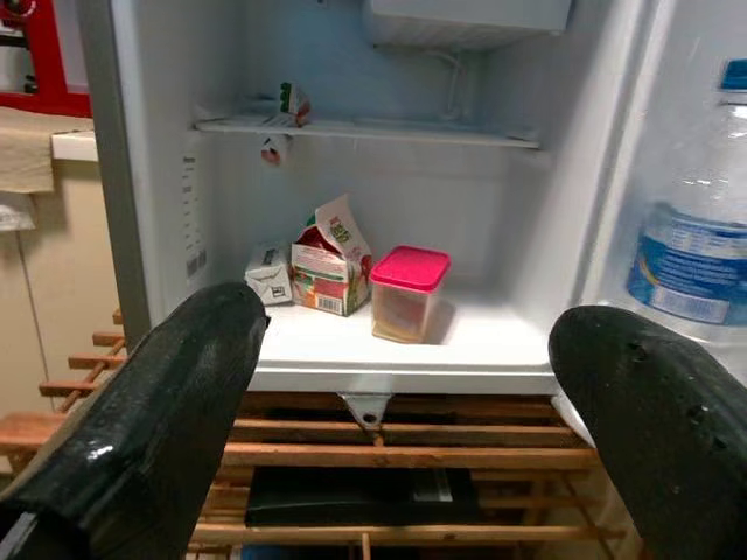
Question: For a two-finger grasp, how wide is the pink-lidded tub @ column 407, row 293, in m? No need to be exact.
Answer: 0.06 metres

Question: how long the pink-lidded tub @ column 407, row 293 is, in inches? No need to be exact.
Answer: 4 inches

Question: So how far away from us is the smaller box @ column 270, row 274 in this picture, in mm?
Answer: 489 millimetres

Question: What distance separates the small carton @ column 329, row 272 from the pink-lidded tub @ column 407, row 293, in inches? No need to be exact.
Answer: 4 inches

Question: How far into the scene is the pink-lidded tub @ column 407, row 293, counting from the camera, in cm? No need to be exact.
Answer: 44 centimetres

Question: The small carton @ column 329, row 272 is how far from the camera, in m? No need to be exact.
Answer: 0.48 metres

